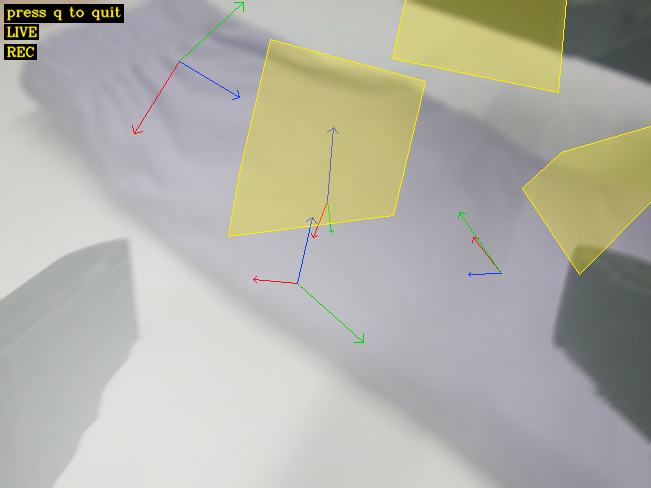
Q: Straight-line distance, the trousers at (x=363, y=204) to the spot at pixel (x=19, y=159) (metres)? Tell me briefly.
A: Roughly 0.196 m in a straight line.
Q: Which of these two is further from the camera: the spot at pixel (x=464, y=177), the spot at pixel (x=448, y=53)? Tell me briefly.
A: The spot at pixel (x=448, y=53) is the farther one.
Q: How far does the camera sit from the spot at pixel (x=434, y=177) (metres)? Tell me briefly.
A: Around 0.278 m.
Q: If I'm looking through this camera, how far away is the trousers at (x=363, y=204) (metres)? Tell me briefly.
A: Maybe 0.255 m.
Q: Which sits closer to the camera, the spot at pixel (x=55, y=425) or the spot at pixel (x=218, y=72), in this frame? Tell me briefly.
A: Pretty sure it's the spot at pixel (x=55, y=425).
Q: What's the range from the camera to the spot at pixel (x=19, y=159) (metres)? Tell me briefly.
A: Roughly 0.240 m from the viewpoint.
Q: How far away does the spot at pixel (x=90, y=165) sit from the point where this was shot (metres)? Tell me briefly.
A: The spot at pixel (x=90, y=165) sits about 0.245 m away.
